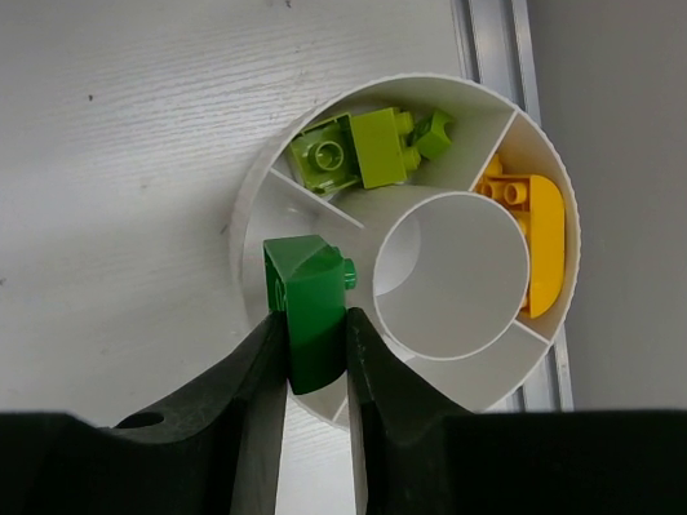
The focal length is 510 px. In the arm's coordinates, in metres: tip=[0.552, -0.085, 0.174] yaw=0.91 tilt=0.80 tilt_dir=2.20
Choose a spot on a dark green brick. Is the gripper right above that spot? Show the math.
Dark green brick: pixel (309, 297)
Going straight down, the gripper lands at: (317, 320)
Offset right in the image ≈ -0.006 m
Offset up in the image ≈ 0.009 m
Image right, in the arm's axes = (cos(yaw), sin(yaw)) = (cos(0.91), sin(0.91)) = (0.614, 0.790)
Image up, in the arm's axes = (-sin(yaw), cos(yaw)) = (-0.790, 0.614)
Move = offset right × image right + offset up × image up = -0.006 × (0.614, 0.790) + 0.009 × (-0.790, 0.614) = (-0.011, 0.001) m
Goal = tip + move = (0.552, -0.085) + (-0.011, 0.001) = (0.541, -0.084) m
Distance to move = √((-0.011)² + 0.001²) = 0.011 m
Lined up (within 0.02 m)? 0.011 < 0.02, so yes
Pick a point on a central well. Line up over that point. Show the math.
Central well: pixel (451, 276)
Going straight down, the gripper lands at: (317, 320)
Offset right in the image ≈ 0.081 m
Offset up in the image ≈ -0.002 m
Image right, in the arm's axes = (cos(yaw), sin(yaw)) = (cos(0.91), sin(0.91)) = (0.614, 0.790)
Image up, in the arm's axes = (-sin(yaw), cos(yaw)) = (-0.790, 0.614)
Move = offset right × image right + offset up × image up = 0.081 × (0.614, 0.790) + (-0.002) × (-0.790, 0.614) = (0.051, 0.063) m
Goal = tip + move = (0.552, -0.085) + (0.051, 0.063) = (0.603, -0.022) m
Distance to move = √(0.051² + 0.063²) = 0.081 m
Already lined up (within 0.02 m)? 0.081 ≥ 0.02, so no
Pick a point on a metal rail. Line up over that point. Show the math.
Metal rail: pixel (487, 5)
Going straight down, the gripper lands at: (317, 320)
Offset right in the image ≈ 0.145 m
Offset up in the image ≈ 0.152 m
Image right, in the arm's axes = (cos(yaw), sin(yaw)) = (cos(0.91), sin(0.91)) = (0.614, 0.790)
Image up, in the arm's axes = (-sin(yaw), cos(yaw)) = (-0.790, 0.614)
Move = offset right × image right + offset up × image up = 0.145 × (0.614, 0.790) + 0.152 × (-0.790, 0.614) = (-0.031, 0.208) m
Goal = tip + move = (0.552, -0.085) + (-0.031, 0.208) = (0.521, 0.123) m
Distance to move = √((-0.031)² + 0.208²) = 0.210 m
Already lined up (within 0.02 m)? 0.210 ≥ 0.02, so no
